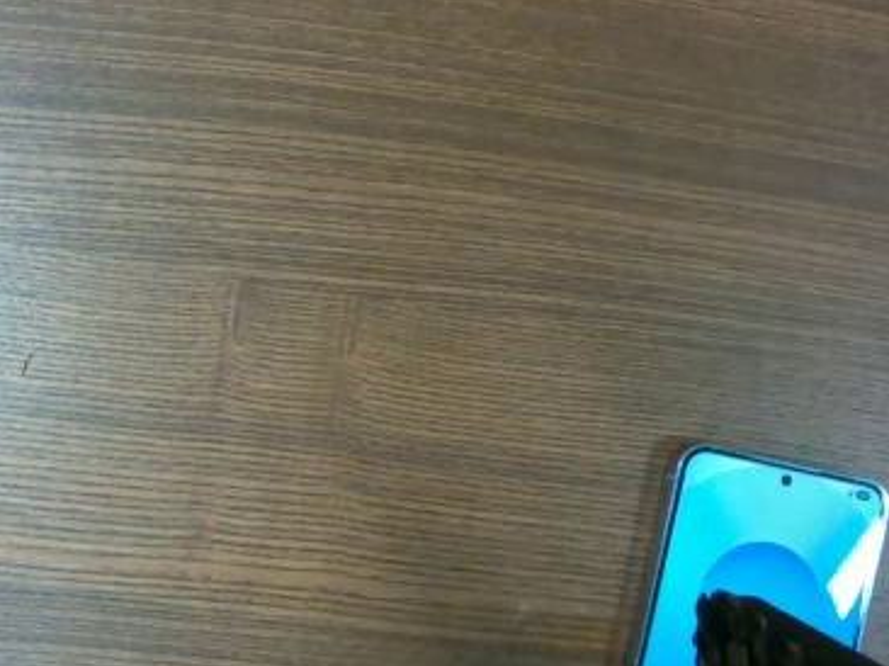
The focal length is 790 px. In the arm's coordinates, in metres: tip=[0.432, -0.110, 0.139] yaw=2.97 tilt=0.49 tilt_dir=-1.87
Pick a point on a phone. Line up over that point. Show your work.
Phone: at (776, 523)
Where the gripper would land: (310, 476)
Offset right in the image ≈ 0.147 m
Offset up in the image ≈ -0.013 m
Image right, in the arm's axes = (cos(yaw), sin(yaw)) = (cos(2.97), sin(2.97)) = (-0.985, 0.171)
Image up, in the arm's axes = (-sin(yaw), cos(yaw)) = (-0.171, -0.985)
Move = offset right × image right + offset up × image up = 0.147 × (-0.985, 0.171) + (-0.013) × (-0.171, -0.985) = (-0.143, 0.038) m
Target = tip + move = (0.432, -0.110) + (-0.143, 0.038) = (0.289, -0.072) m
Distance to move = √((-0.143)² + 0.038²) = 0.148 m
Already lined up (within 0.02 m)? 0.148 ≥ 0.02, so no
